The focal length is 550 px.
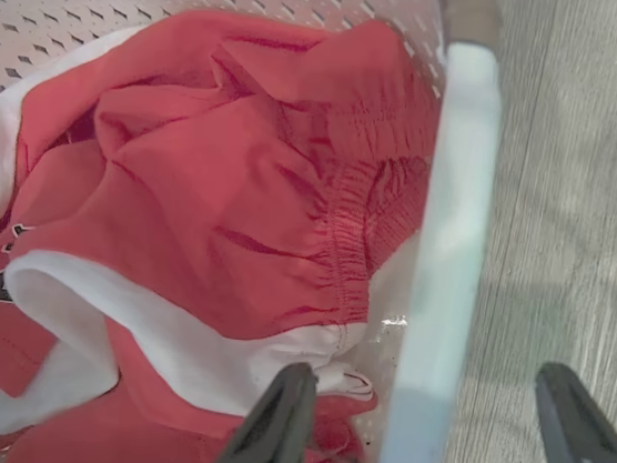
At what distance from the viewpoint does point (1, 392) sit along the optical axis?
0.254m

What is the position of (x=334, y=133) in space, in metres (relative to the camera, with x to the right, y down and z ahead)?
(0.009, -0.034, 0.197)

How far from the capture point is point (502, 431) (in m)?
0.236

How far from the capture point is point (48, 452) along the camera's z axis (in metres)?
0.232

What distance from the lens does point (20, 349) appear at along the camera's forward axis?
0.817 ft

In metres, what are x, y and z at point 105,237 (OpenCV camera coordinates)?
(-0.064, 0.002, 0.192)

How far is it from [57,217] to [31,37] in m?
0.093

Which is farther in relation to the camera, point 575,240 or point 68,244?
point 575,240

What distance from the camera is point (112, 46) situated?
0.833 ft

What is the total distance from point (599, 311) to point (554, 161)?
2.74 inches

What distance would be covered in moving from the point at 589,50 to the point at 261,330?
18.2 centimetres

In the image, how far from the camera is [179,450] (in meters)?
0.215

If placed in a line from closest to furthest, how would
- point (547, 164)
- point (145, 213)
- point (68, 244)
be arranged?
point (68, 244), point (145, 213), point (547, 164)

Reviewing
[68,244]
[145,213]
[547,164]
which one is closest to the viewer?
[68,244]

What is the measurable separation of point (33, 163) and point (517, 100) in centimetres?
21.3

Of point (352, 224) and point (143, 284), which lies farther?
point (352, 224)

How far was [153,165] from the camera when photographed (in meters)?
0.218

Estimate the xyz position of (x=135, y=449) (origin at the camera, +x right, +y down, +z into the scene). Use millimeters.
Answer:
(-66, 84, 220)

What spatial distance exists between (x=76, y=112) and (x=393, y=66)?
5.37 inches

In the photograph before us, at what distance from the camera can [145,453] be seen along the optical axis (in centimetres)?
21.8

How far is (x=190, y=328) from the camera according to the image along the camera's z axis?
194 millimetres

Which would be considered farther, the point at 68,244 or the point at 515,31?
the point at 515,31

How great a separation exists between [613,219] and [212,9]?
0.182 meters
